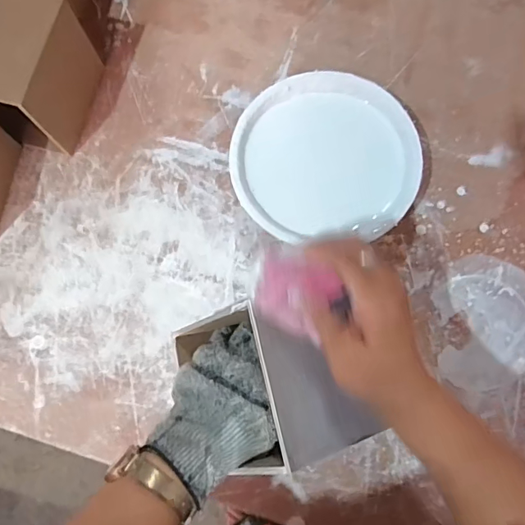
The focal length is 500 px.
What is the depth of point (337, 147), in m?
0.454
